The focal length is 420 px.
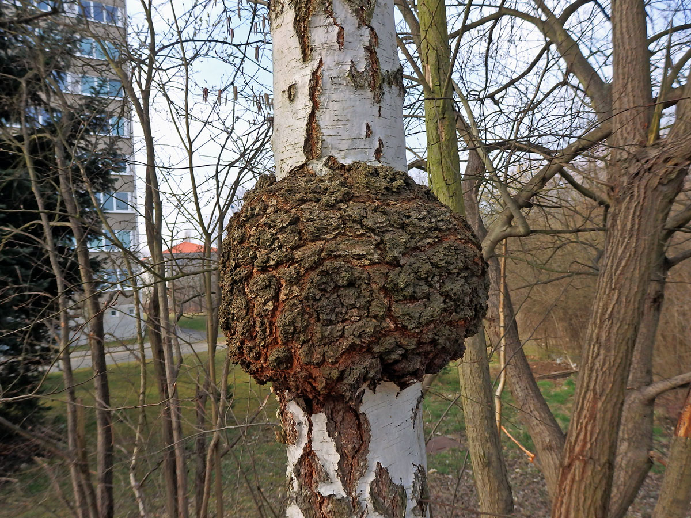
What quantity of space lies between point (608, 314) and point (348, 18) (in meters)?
2.62

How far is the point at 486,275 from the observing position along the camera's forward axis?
3.53ft

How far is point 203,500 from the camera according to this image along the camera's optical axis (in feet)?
8.67

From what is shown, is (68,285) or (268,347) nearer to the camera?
(268,347)

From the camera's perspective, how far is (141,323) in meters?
3.42

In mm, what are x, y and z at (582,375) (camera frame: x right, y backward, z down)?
(1588, -2828, 781)

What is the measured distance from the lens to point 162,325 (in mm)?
2877

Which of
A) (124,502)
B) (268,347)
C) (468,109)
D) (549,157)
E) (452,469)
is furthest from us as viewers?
(452,469)

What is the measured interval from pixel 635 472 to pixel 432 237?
3595mm

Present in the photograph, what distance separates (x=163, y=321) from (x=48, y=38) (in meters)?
2.60

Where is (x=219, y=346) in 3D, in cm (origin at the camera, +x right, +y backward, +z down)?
(-109, -363, 76)

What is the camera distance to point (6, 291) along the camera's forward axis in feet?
12.8

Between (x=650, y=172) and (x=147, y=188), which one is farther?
(x=147, y=188)

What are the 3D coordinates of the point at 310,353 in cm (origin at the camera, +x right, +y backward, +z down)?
(-7, -87, 19)

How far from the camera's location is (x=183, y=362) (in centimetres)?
319

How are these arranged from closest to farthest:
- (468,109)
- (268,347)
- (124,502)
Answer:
(268,347) → (468,109) → (124,502)

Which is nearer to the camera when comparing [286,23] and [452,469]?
[286,23]

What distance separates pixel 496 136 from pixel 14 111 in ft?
13.7

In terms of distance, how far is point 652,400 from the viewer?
315 centimetres

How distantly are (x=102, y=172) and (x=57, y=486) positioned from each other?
2.82m

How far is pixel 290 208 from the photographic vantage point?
0.95 metres

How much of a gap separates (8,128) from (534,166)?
4.89 metres

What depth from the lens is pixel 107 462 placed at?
3031 millimetres
